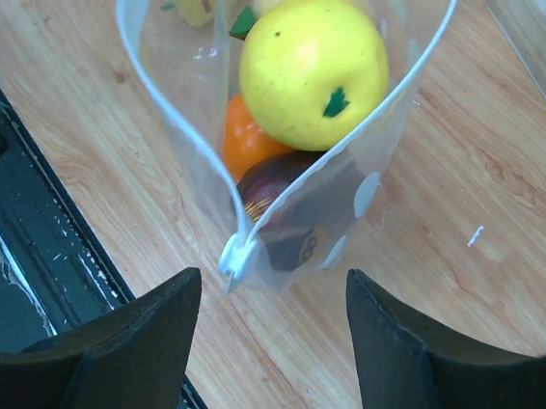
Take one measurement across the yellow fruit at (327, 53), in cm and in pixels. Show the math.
Actual span: about 7.6 cm
Opposite edges: (254, 119), (368, 18)
Span in the image = sqrt((368 - 254)^2 + (119 - 18)^2) = 152 px
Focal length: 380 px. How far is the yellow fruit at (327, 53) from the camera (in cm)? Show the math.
Distance from the camera = focal length * actual span / span in the image = 380 * 7.6 / 152 = 19.0 cm
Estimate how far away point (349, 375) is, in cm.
33.0
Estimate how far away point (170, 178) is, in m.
0.387
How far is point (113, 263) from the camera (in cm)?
36.5
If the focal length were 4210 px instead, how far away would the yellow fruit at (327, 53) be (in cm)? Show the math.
Distance from the camera = focal length * actual span / span in the image = 4210 * 7.6 / 152 = 210.5 cm
